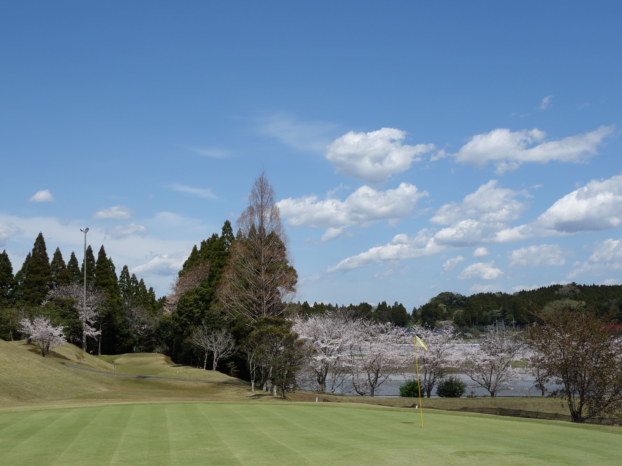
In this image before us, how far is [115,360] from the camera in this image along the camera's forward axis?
204ft

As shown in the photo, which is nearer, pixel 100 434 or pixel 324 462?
pixel 324 462

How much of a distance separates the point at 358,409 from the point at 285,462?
34.0 ft

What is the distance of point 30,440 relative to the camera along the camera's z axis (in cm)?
1139

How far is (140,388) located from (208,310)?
1474cm

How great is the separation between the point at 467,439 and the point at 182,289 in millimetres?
62899

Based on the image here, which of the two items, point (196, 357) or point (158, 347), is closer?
point (196, 357)

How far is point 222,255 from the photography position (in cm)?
5889

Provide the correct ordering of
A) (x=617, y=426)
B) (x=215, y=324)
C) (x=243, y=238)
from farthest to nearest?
1. (x=215, y=324)
2. (x=243, y=238)
3. (x=617, y=426)

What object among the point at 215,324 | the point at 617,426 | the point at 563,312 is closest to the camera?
the point at 617,426

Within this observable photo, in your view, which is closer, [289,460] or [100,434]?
[289,460]

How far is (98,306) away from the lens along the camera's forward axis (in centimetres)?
6875

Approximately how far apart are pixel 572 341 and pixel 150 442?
16786 millimetres

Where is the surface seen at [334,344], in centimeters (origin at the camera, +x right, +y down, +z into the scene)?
(173, 852, 4440)

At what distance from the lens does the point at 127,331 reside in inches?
2891

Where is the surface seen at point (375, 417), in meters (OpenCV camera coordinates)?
(1.82, 5.30, 16.67)

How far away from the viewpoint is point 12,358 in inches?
1479

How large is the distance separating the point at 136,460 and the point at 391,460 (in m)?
4.29

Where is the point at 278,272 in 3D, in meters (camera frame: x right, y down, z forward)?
(-2.12, 2.58, 37.23)

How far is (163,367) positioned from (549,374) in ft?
145

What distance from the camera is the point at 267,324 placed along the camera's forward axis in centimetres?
3365

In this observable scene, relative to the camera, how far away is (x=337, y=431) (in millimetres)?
13180

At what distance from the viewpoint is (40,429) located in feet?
42.9
